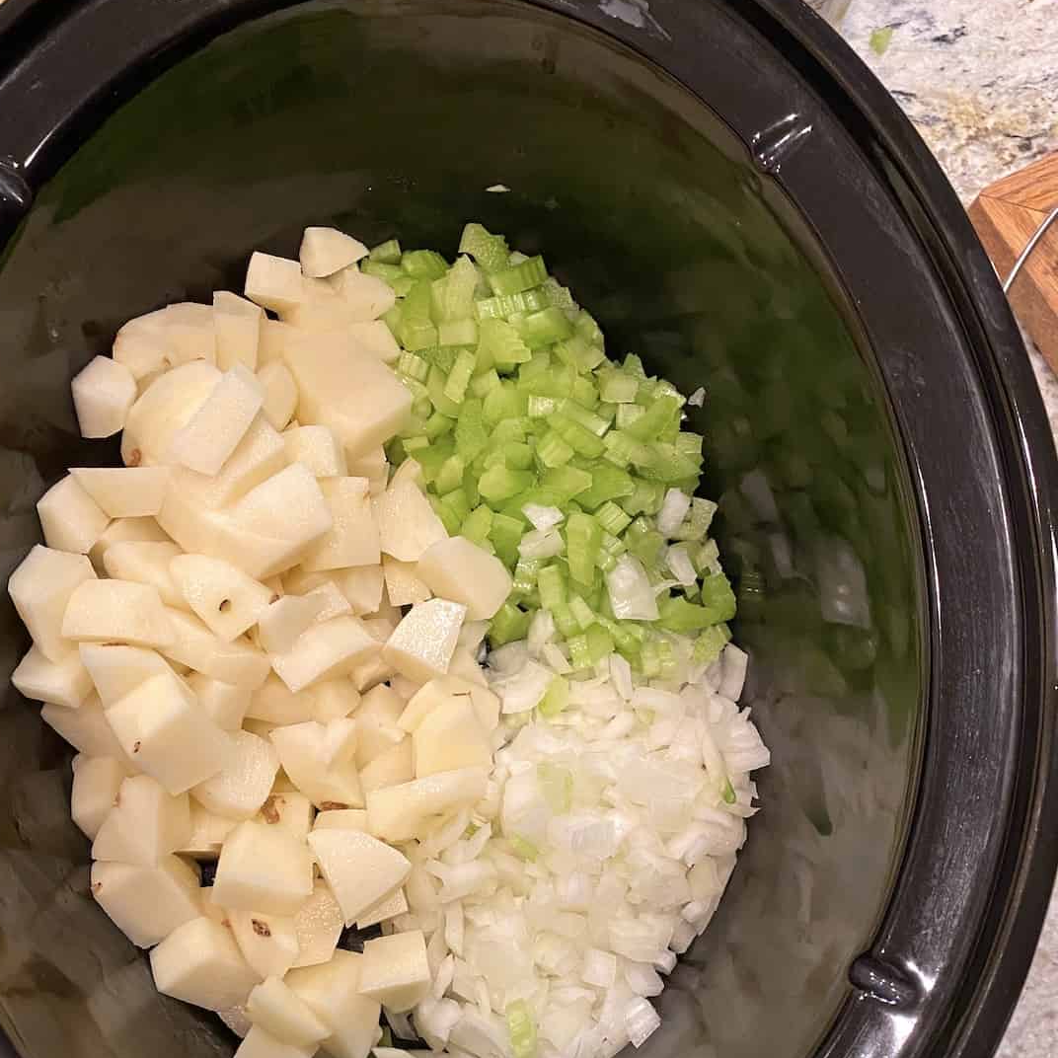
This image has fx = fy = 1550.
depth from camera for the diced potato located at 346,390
Around 40 cm.
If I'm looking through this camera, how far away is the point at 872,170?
Around 34 cm.
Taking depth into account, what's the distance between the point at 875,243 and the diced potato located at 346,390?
Around 14 cm.
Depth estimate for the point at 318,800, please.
Around 40 cm.
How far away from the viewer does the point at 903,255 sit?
Around 33 cm.
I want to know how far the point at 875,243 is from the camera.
Around 34 cm.
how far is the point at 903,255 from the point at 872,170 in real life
Around 2 cm.
